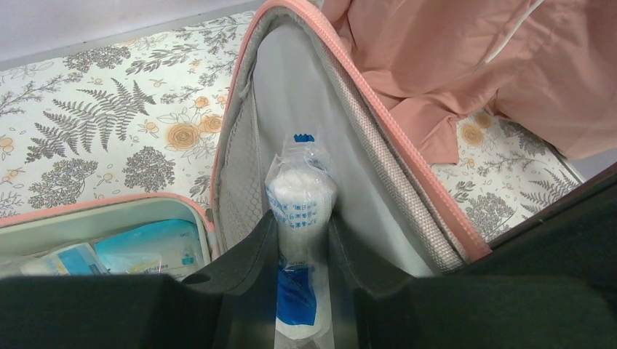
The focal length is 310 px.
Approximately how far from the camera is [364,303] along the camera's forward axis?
0.163 ft

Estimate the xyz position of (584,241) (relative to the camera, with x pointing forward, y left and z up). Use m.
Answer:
(0.071, -0.063, -0.015)

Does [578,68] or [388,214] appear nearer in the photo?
[388,214]

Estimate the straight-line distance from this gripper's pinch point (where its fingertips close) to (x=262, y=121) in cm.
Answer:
6.2

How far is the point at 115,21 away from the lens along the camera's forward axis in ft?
1.468

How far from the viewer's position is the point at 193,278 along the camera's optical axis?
0.239 ft

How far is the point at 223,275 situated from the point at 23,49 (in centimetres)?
52.9

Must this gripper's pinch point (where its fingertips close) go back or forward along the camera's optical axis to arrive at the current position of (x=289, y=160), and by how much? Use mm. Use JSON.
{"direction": "back", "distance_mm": 23}

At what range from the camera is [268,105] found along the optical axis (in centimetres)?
16.8

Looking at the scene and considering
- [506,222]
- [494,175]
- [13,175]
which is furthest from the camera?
[494,175]

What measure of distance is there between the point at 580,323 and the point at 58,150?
1.534 feet

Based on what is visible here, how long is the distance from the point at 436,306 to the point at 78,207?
1.072ft

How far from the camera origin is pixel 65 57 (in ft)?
1.369

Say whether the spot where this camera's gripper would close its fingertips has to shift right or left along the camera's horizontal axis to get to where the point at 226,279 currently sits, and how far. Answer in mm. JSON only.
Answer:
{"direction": "left", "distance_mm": 17}

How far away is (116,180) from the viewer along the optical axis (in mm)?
363

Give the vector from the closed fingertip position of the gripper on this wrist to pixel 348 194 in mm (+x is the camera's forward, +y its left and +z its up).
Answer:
(-27, -17, 12)

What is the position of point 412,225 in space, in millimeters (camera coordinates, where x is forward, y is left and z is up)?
(99, -32, -15)

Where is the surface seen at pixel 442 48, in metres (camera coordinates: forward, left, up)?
(0.381, -0.162, 0.159)

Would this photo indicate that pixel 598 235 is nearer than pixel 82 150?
Yes

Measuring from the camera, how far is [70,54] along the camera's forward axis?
1.377 ft

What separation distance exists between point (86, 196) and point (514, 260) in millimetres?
407

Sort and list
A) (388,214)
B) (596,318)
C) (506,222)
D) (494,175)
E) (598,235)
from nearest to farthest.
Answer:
(596,318)
(598,235)
(388,214)
(506,222)
(494,175)

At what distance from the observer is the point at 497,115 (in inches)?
20.12

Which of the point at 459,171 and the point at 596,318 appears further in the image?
the point at 459,171

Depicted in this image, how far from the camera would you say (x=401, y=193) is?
10.0cm

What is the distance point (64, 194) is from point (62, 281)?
1.310ft

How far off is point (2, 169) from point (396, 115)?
493 mm
